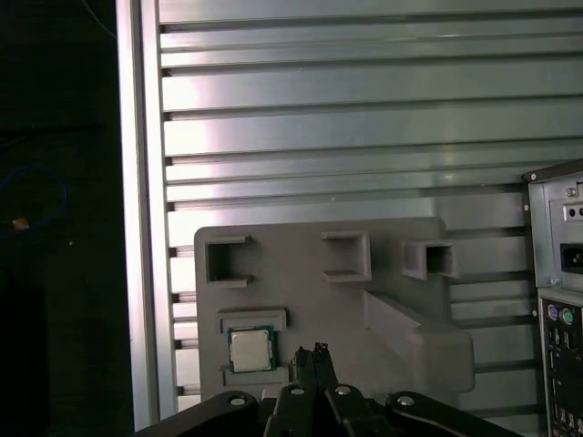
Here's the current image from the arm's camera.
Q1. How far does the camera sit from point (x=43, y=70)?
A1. approx. 115.2 cm

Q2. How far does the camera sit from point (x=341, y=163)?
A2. approx. 32.0 cm

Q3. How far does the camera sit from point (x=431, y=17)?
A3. approx. 32.7 cm

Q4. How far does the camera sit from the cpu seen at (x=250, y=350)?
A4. approx. 29.2 cm

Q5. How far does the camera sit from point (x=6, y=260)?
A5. approx. 112.5 cm

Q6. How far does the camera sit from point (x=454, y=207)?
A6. approx. 32.2 cm

